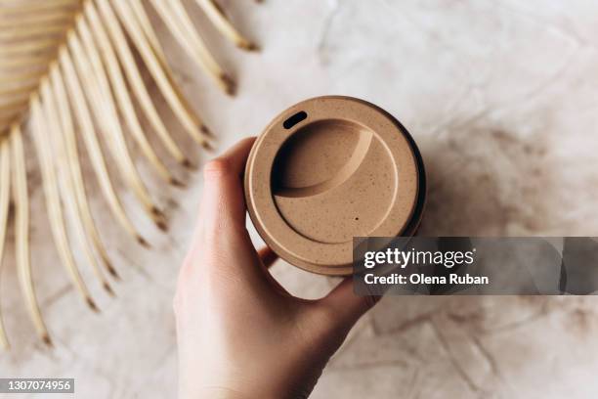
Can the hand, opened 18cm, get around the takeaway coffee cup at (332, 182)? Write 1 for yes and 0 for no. 1
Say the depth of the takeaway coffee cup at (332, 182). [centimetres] 43.5cm
